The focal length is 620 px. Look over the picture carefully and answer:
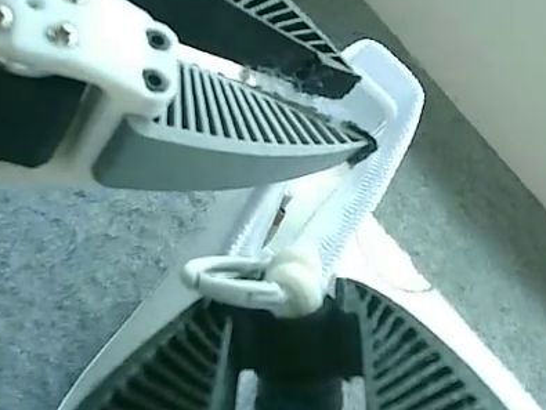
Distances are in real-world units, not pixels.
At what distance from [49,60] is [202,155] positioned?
1.39 inches

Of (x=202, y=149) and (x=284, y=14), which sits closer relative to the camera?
(x=202, y=149)

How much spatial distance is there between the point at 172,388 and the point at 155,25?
7.1 cm

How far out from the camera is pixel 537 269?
532 millimetres

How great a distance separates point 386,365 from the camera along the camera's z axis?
9.8 centimetres

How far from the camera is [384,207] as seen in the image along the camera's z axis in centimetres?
47.8

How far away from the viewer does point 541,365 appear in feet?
1.577

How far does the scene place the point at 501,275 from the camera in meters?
0.507

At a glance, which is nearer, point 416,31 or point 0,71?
point 0,71

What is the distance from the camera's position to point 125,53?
0.118 meters

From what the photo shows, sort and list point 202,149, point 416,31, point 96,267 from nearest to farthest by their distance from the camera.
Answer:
point 202,149 → point 96,267 → point 416,31

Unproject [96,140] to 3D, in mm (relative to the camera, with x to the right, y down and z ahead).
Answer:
(-34, -13, 124)

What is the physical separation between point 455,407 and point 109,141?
79 millimetres

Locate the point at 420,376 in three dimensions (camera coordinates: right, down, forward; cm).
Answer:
(2.2, 2.6, 9.3)

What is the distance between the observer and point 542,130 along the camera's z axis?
0.533 metres

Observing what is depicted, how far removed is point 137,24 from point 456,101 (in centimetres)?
50.0

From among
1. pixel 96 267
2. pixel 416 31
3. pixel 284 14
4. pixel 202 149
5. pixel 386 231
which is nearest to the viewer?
pixel 202 149

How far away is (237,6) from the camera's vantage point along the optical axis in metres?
0.157

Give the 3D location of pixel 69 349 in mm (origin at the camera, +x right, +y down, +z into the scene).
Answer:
(-100, 72, 329)

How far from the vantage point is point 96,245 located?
361mm

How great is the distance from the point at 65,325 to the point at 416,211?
277 millimetres

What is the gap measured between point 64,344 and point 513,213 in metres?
0.396
